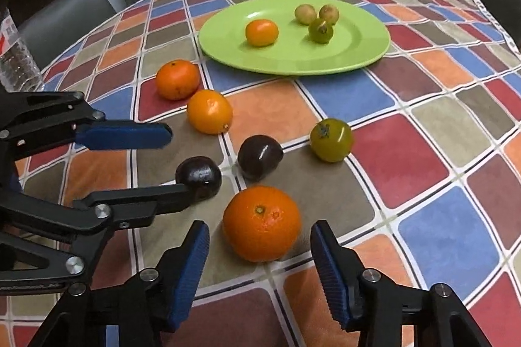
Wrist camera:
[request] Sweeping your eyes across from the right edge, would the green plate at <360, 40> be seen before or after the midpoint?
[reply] Before
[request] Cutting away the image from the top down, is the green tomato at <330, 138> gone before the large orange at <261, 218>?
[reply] Yes
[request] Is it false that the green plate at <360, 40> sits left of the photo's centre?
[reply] Yes
